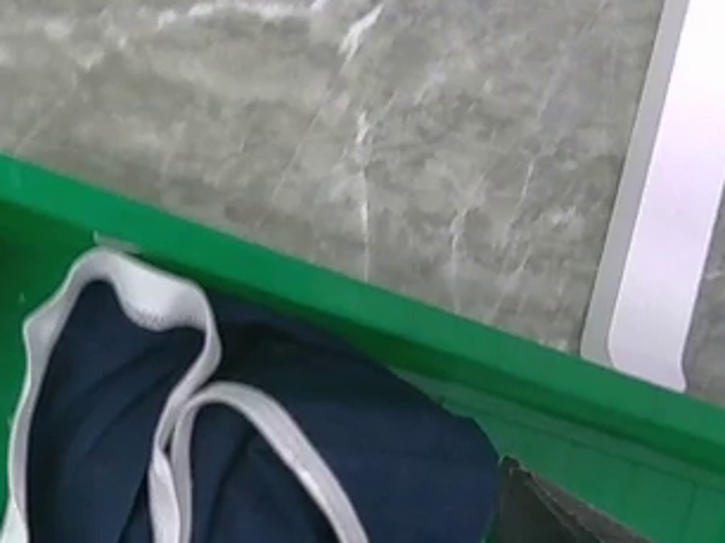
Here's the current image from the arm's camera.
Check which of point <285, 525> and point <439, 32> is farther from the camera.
Point <439, 32>
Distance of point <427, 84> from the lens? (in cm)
About 33.6 centimeters
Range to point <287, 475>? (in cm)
About 27.5 centimeters
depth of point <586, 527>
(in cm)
About 11.4 centimeters
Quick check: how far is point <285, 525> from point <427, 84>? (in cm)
About 15.9 centimeters
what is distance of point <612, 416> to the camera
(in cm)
About 29.6 centimeters
